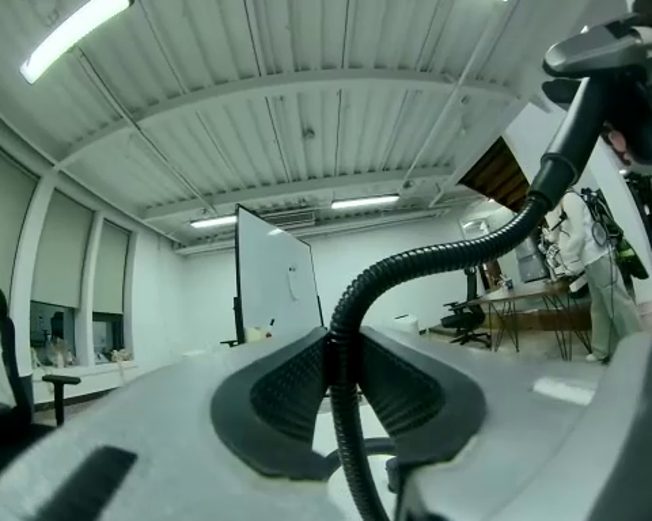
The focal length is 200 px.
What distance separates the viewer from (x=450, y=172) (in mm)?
3011

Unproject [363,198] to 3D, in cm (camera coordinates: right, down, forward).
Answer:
(61.2, -100.7, 320.8)

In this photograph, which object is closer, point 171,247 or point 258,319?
point 258,319

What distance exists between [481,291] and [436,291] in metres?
1.50

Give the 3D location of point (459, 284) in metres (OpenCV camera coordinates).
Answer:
(2.992, 0.612, 4.144)

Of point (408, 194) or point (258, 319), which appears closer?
point (258, 319)

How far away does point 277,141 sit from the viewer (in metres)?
2.14

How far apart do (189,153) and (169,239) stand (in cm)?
265.8

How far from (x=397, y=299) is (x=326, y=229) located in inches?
80.29

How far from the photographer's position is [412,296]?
13.503ft

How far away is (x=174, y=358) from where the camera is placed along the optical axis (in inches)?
132.81

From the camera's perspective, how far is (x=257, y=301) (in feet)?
3.95

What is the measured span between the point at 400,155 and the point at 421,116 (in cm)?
75.8

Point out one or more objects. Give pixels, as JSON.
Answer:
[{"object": "hose", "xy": [440, 261]}]

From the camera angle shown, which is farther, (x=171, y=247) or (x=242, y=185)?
(x=171, y=247)

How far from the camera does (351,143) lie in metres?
2.34

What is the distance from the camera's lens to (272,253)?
1502 mm

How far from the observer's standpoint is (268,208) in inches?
142.70
